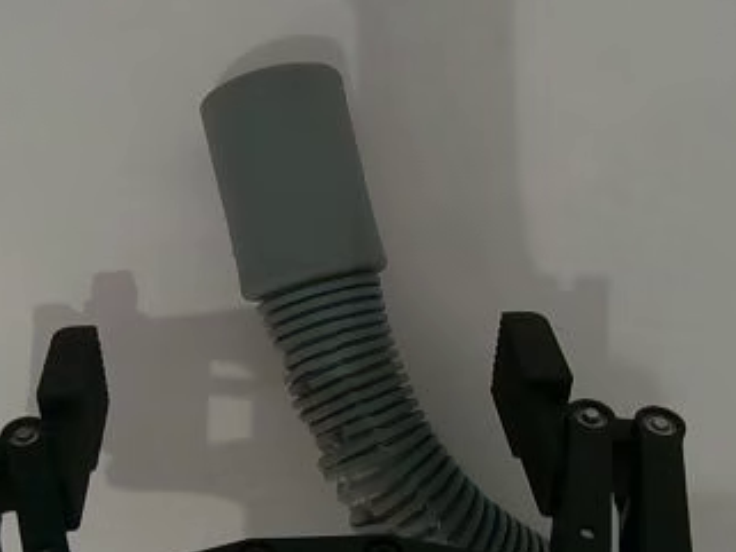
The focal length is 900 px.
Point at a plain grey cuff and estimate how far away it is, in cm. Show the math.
Pixel: (287, 186)
Endpoints: (264, 67), (314, 281)
Apparent size = √((314 - 264)² + (281 - 67)²) = 220 px
Real size ≈ 3.7 cm
Depth = focal length · real size / apparent size = 900 · 3.7 / 220 = 15.1 cm
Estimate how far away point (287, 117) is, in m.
0.148
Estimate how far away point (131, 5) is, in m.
0.171
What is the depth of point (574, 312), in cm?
16.0
